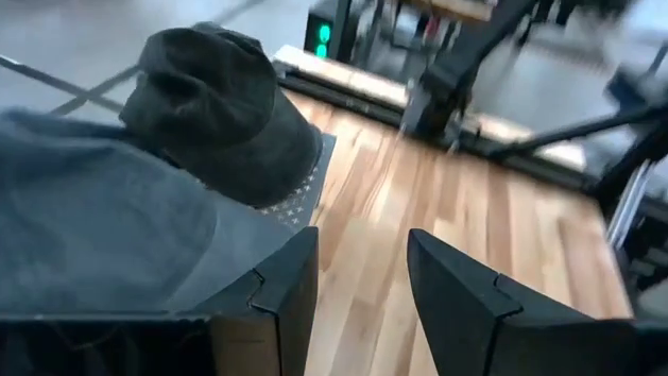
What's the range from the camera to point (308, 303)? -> around 0.089 m
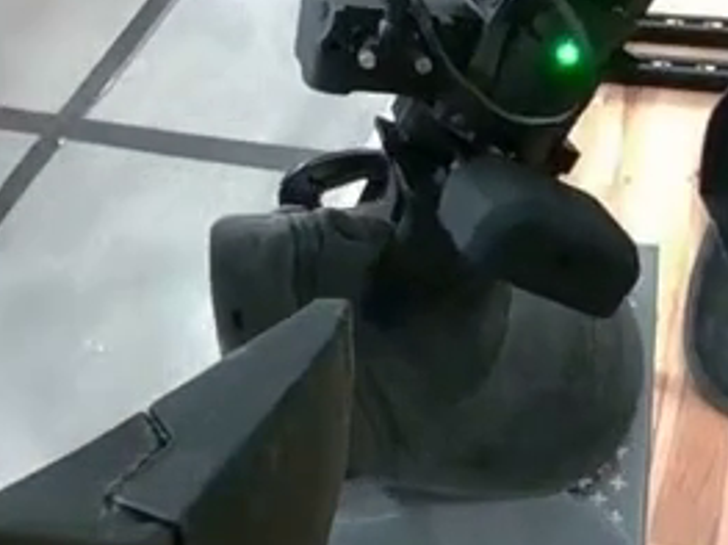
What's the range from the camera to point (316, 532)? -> around 0.094 m
